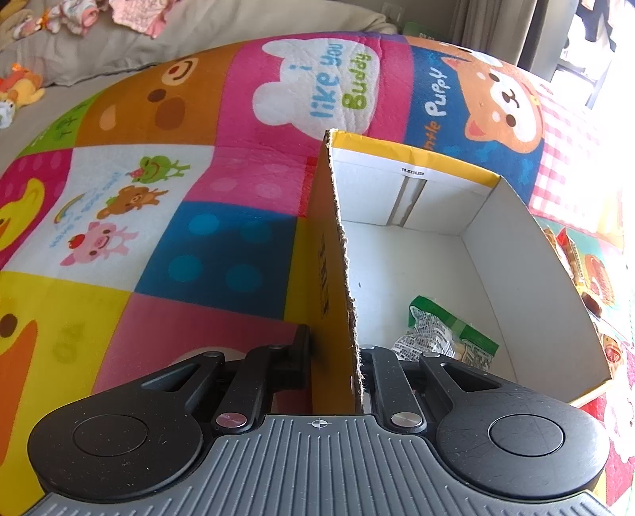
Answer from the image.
Q: How much distance separates the camera from the spot at (x=505, y=131)? Tell me briefly.
A: The spot at (x=505, y=131) sits about 0.283 meters away.
Q: Distance of the spot at (x=91, y=307) from camera < 0.06 meters?
A: No
Q: Please determine how far apart the spot at (x=381, y=316) and the spot at (x=371, y=273) are. Tell me briefly.
A: Around 0.035 meters.
Q: Distance of the spot at (x=381, y=316) from the lens? Tell me briefly.
A: I'd estimate 0.185 meters.
Q: Looking at this photo, what's the depth of the spot at (x=371, y=273)? Tell me briefly.
A: Around 0.207 meters.
Q: the depth at the spot at (x=206, y=56)? Tell me briefly.
A: The spot at (x=206, y=56) sits about 0.265 meters away.
Q: Would you say the spot at (x=387, y=146) lies more than 0.14 meters from where the camera is?
A: Yes
Q: What distance separates the spot at (x=251, y=47) from the camera? Tell me briefly.
A: 0.267 meters, roughly.
